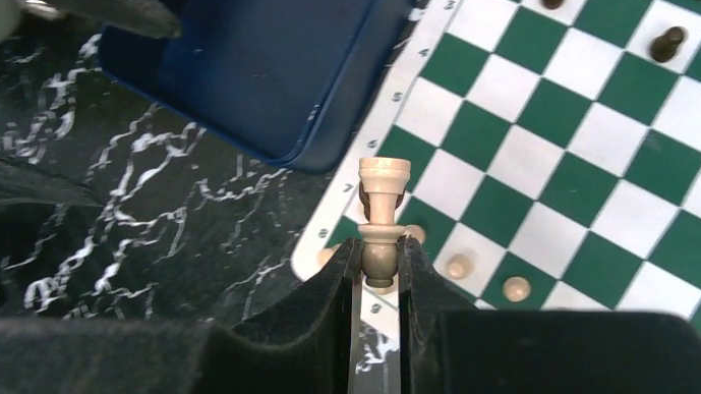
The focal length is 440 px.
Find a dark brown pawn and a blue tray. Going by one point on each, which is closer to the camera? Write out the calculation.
Dark brown pawn: pixel (664, 45), depth ≈ 25.6 cm
Blue tray: pixel (293, 11), depth ≈ 33.8 cm
Comparison: 25.6 < 33.8
Answer: dark brown pawn
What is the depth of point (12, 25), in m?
0.371
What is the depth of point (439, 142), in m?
0.304
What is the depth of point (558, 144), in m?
0.283
